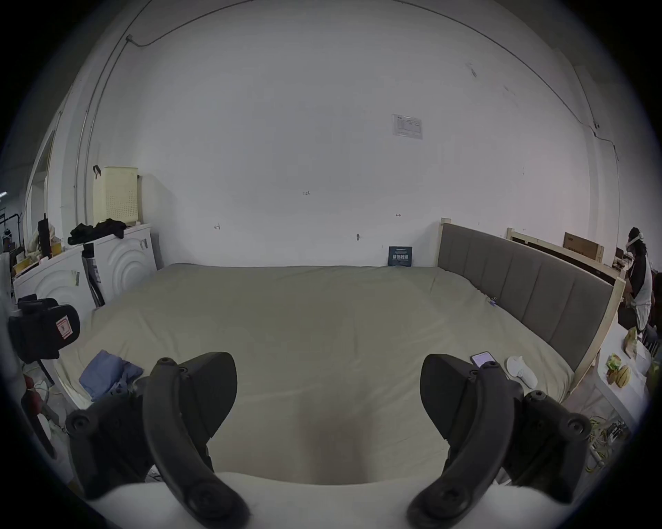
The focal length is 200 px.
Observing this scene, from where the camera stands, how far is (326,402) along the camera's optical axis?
36.3 centimetres

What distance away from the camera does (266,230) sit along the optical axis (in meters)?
1.235

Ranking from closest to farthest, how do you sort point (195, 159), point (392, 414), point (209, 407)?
point (209, 407), point (392, 414), point (195, 159)

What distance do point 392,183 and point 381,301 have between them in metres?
0.810

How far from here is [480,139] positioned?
3.462ft

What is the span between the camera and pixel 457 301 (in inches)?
28.77

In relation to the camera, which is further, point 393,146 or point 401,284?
point 393,146

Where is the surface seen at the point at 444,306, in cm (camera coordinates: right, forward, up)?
(47.1, 71.6, -17.2)

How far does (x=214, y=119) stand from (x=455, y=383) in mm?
1655

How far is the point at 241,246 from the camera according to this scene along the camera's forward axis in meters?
1.257

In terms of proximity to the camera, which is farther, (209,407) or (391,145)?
(391,145)

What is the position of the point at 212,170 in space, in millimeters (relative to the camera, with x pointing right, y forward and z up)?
(-814, 1091, 648)

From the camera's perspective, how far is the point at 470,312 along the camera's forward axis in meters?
0.644

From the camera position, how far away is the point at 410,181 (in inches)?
46.18

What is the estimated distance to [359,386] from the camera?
1.335ft

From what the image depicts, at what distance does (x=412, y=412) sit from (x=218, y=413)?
1.420 feet

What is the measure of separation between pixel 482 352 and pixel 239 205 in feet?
4.823

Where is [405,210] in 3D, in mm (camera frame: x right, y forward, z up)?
(504, 1233, 368)

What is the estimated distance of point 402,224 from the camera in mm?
1261

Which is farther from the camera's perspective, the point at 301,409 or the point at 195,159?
the point at 195,159

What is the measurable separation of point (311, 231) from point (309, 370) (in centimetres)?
93.8

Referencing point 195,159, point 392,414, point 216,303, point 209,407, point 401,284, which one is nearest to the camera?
point 209,407

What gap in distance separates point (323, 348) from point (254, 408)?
25.9 centimetres
